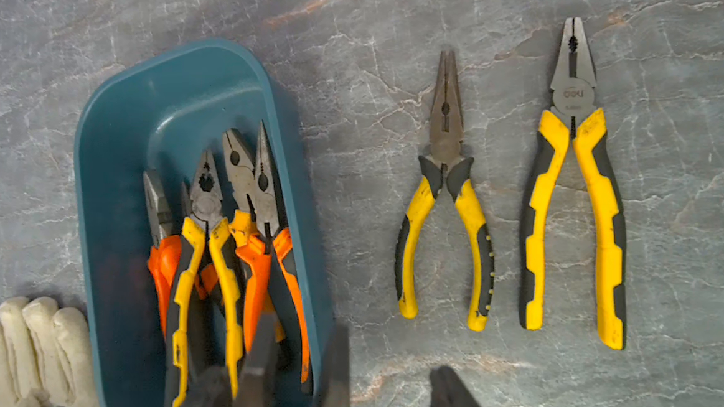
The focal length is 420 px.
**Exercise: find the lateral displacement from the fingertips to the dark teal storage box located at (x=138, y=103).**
left 14.5 centimetres

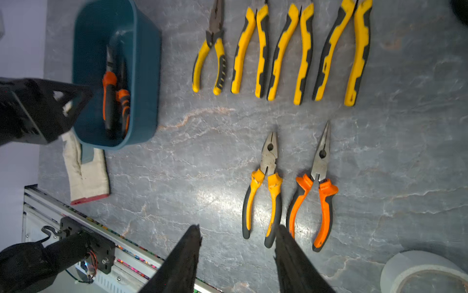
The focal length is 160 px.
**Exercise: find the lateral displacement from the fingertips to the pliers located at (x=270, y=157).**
right 5.0 centimetres

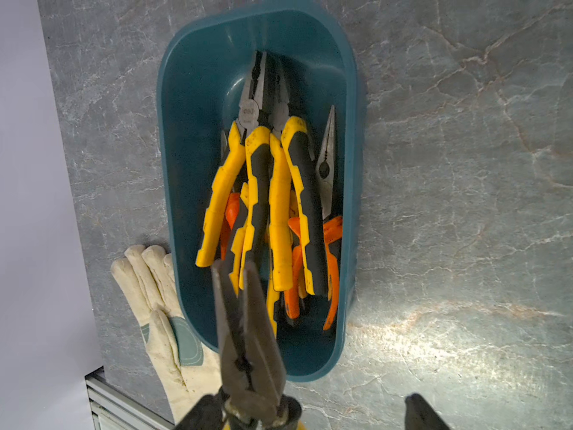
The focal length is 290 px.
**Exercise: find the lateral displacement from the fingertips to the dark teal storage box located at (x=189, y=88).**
left 10.0 centimetres

